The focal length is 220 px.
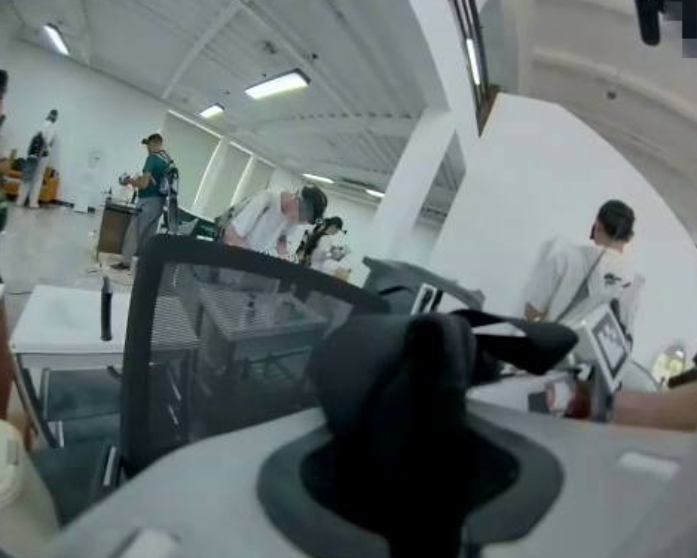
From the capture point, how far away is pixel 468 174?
220.0cm

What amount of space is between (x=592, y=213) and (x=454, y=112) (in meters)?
1.75

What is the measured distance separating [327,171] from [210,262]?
5.16m

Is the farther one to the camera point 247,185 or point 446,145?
point 247,185

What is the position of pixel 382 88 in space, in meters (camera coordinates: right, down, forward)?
(0.257, -1.914, 1.855)

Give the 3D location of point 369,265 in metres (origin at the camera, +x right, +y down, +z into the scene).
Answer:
(0.110, -0.072, 1.196)

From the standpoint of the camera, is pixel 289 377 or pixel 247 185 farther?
pixel 247 185

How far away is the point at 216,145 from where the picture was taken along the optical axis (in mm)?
4620

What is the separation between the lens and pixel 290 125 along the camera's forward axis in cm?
343.2

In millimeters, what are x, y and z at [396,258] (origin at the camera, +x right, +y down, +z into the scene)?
(375, -169, 1749)

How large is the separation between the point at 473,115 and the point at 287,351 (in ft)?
8.66

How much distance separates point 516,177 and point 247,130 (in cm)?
500.1

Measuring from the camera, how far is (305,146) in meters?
4.33

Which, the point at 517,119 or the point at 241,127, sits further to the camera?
the point at 241,127

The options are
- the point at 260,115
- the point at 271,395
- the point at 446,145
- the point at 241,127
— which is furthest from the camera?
the point at 241,127

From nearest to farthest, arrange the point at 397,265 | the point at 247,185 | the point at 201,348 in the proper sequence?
the point at 201,348 → the point at 397,265 → the point at 247,185

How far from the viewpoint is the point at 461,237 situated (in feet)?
7.20

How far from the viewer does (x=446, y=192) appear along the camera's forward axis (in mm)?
3466

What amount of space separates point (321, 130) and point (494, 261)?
2.95 m

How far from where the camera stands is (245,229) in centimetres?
136.4

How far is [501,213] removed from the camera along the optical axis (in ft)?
6.45

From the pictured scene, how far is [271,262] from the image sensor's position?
404 mm

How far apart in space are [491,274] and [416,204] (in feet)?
3.60
